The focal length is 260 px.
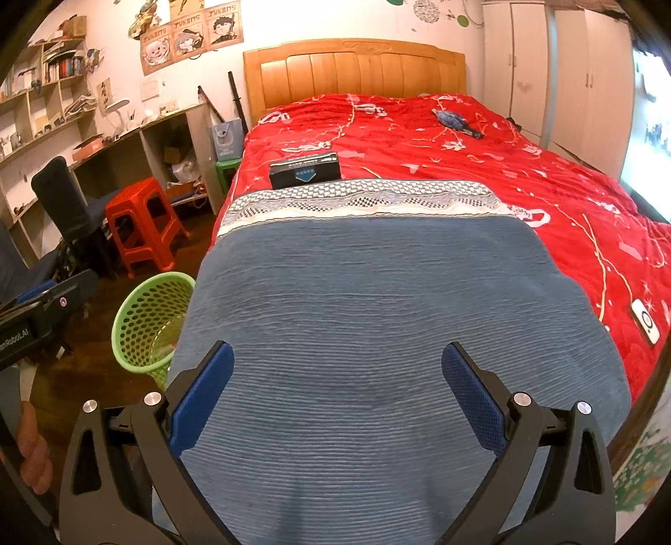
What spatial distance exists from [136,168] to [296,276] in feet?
7.21

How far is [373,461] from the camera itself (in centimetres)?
17.7

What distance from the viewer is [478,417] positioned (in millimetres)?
69

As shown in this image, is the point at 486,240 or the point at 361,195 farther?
the point at 361,195

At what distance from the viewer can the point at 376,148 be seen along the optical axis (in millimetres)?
792

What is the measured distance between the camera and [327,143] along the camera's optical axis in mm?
908

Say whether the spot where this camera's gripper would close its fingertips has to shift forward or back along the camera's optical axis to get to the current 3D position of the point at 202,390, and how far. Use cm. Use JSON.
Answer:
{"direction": "back", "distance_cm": 5.3}

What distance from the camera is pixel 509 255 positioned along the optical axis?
1.199 feet

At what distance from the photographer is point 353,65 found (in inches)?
56.04

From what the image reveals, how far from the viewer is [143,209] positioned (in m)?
1.01

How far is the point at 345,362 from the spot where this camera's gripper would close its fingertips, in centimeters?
13.7

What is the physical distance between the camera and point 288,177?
1.922ft

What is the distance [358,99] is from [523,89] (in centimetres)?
139.1

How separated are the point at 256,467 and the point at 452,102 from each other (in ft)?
6.04

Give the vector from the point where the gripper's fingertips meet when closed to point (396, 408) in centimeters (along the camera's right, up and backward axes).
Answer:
(5.4, -9.3, -8.5)

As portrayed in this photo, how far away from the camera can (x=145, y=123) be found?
1.20m

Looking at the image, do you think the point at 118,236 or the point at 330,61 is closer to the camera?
the point at 118,236

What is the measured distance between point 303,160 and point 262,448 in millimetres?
595

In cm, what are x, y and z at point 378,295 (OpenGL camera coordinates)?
(5.2, -3.2, -32.0)

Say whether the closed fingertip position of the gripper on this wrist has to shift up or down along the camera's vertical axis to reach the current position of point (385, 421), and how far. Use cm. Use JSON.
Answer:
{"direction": "down", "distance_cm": 10.2}

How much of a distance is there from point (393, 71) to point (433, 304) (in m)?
1.96

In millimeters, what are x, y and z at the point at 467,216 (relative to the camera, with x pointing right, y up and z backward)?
(258, 108, -461)

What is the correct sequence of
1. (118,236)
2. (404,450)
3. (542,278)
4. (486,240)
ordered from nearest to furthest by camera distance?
(404,450), (542,278), (486,240), (118,236)

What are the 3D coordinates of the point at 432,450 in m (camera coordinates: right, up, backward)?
(0.084, -0.159, -0.176)

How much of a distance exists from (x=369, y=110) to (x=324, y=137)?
0.59 m

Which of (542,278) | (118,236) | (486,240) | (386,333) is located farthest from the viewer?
(118,236)
